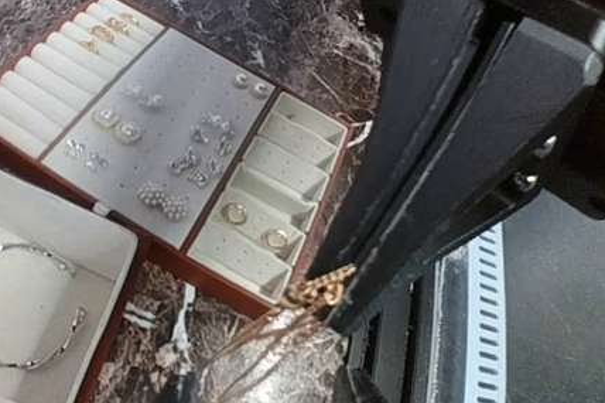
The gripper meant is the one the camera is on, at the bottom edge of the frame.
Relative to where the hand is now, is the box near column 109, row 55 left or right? left
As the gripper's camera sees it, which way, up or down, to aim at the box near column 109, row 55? up
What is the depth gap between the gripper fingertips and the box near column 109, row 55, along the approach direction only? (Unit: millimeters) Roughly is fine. 236
